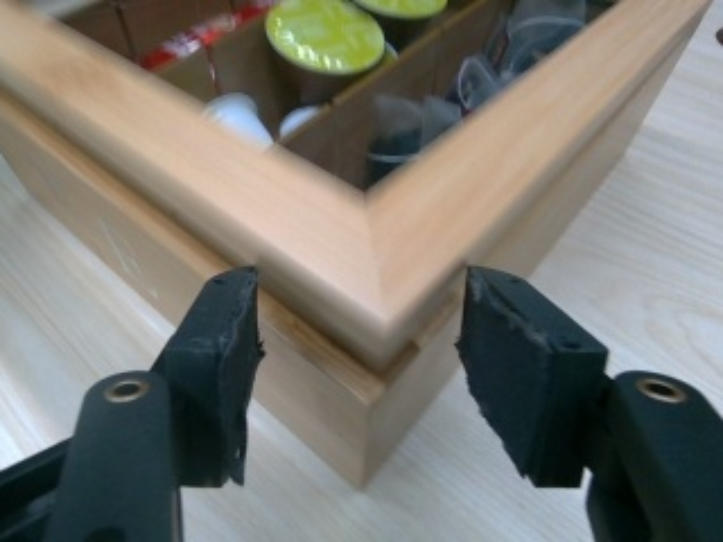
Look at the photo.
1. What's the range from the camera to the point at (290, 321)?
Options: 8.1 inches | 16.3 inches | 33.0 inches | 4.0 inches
4.0 inches
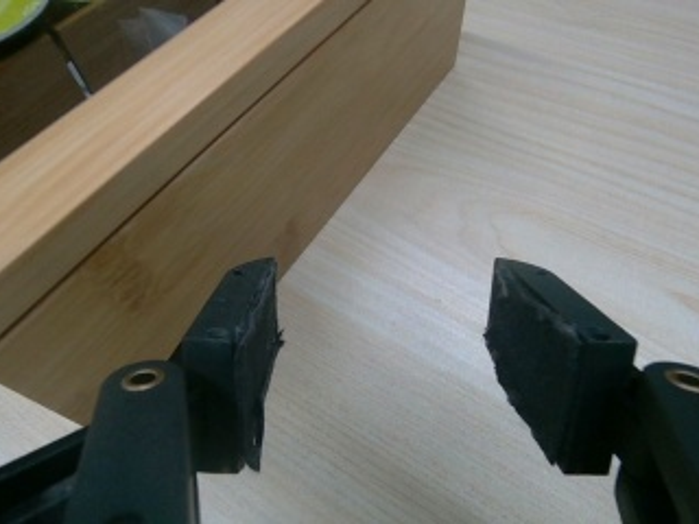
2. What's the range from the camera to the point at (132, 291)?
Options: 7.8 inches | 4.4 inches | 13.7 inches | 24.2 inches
4.4 inches
